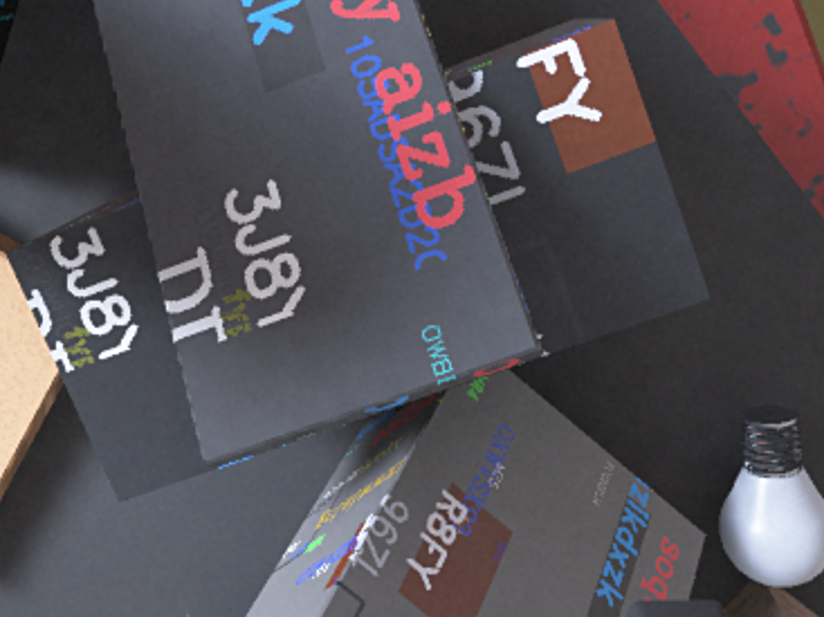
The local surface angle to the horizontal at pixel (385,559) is 57°.
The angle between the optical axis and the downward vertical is 15°.
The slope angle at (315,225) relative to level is 28°.
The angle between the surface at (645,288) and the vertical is 90°.
